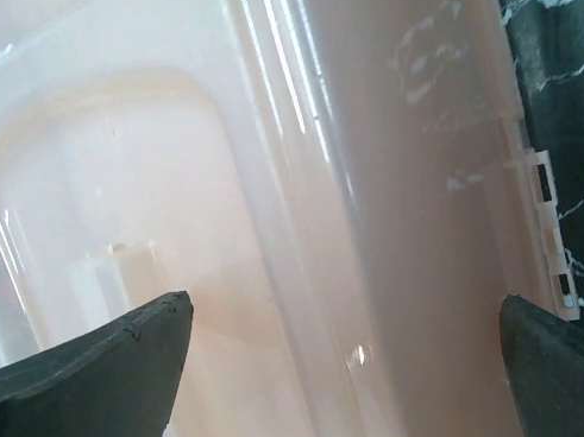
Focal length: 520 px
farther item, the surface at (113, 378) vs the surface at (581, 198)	The surface at (581, 198).
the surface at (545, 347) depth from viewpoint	106 mm.
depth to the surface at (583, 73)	257 mm.
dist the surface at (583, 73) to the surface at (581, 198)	67 mm.
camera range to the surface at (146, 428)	122 mm.
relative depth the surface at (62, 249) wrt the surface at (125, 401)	80 mm.
